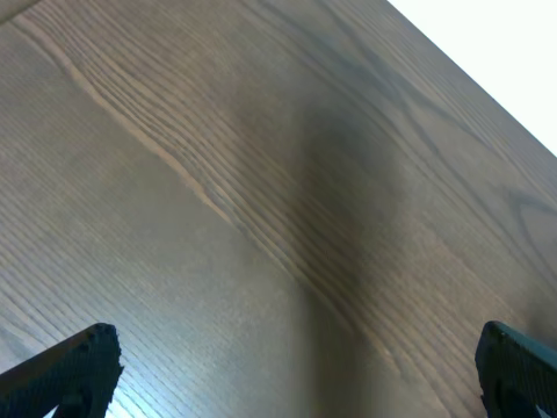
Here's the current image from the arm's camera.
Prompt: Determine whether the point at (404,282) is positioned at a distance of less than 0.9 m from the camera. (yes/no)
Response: yes

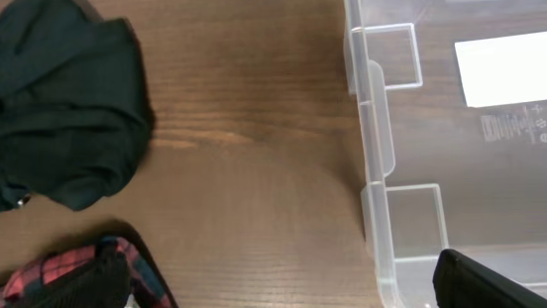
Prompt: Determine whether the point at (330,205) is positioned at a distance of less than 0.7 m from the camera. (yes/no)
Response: yes

